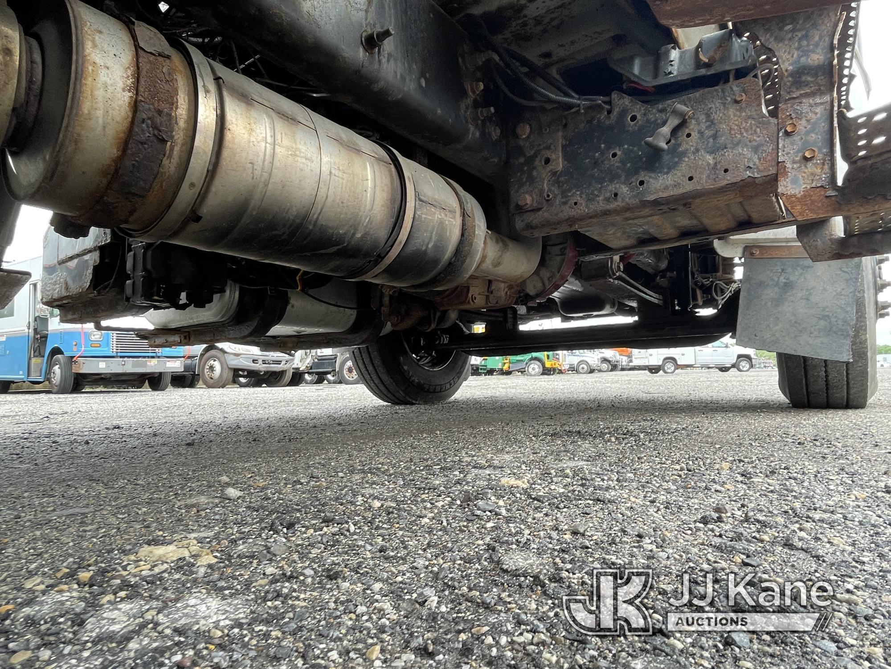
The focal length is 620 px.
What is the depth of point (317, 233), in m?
0.755
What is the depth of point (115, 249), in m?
1.041
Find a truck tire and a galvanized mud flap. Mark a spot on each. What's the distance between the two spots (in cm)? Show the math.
Truck tire: at (837, 373), depth ~ 158.8 cm
Galvanized mud flap: at (799, 307), depth ~ 141.4 cm
Offset across the image ~ 25.8 cm
Depth offset = 158.8 - 141.4 = 17.4 cm
Distance = sqrt(offset across the image**2 + depth offset**2) = sqrt(25.8**2 + 17.4**2) = 31.1 cm
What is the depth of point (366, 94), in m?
0.791
